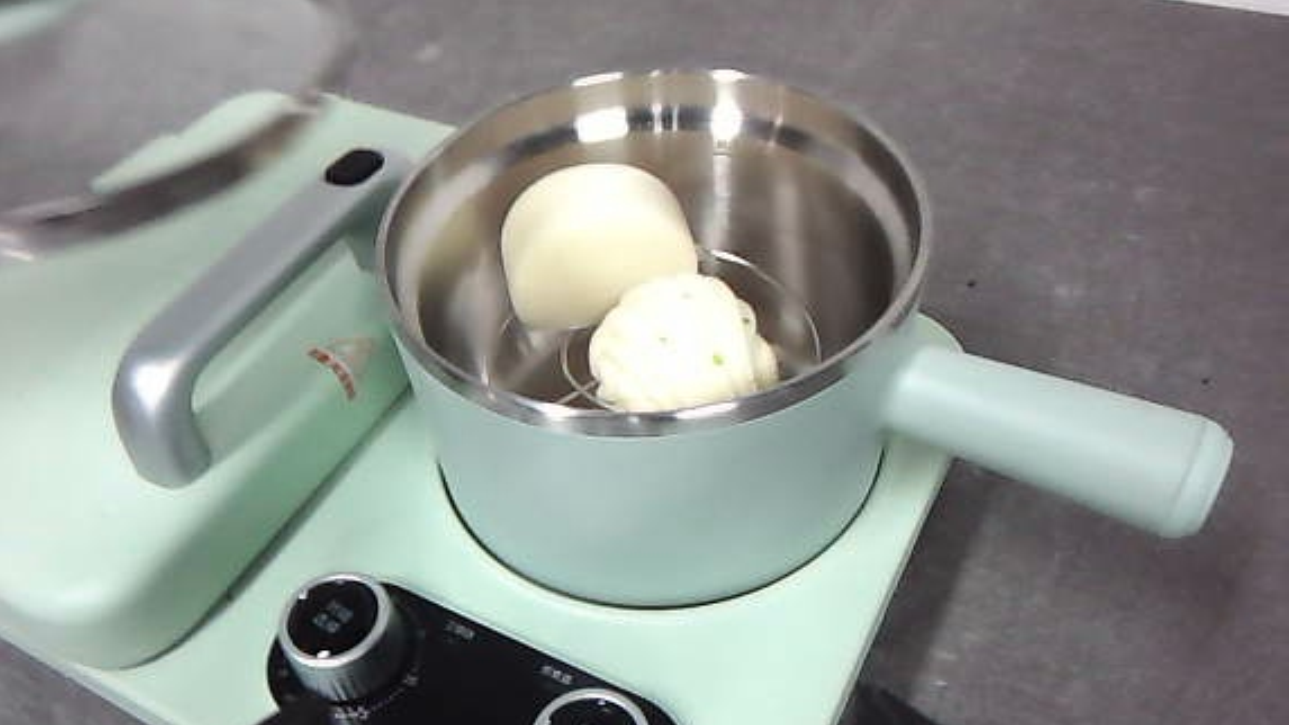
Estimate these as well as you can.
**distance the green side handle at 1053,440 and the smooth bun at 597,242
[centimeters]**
14 centimeters

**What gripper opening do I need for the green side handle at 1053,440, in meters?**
0.03 meters

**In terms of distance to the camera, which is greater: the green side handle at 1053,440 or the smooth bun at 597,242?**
the smooth bun

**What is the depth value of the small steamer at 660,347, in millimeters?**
292 millimeters

